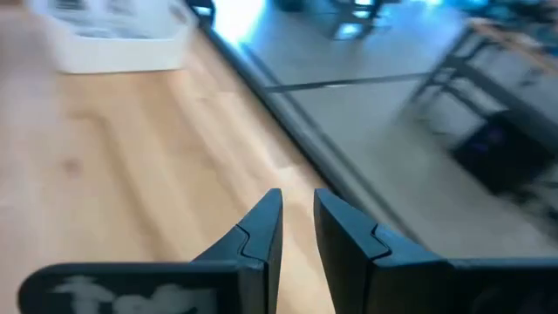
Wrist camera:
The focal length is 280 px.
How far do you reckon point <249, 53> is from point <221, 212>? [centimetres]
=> 220.3 cm
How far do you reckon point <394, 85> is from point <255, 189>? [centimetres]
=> 291.9 cm
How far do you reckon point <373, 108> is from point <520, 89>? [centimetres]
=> 113.7 cm
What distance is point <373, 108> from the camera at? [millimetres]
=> 2437 mm
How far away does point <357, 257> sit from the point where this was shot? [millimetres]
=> 67 mm
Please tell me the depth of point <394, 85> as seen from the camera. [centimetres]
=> 289.7 cm
